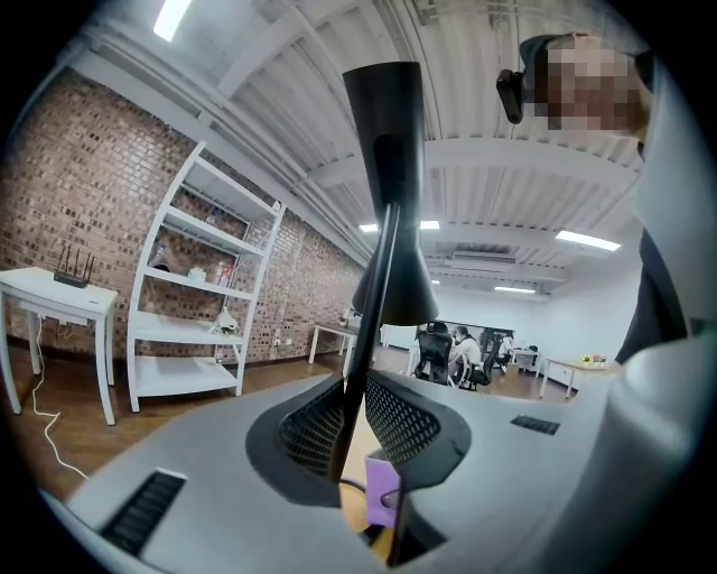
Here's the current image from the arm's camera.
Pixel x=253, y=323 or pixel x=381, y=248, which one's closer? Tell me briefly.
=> Closer: pixel x=381, y=248
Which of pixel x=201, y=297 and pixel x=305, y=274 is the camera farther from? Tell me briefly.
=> I'd go with pixel x=305, y=274.
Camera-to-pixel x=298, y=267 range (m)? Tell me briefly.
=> Looks like 2.7 metres.
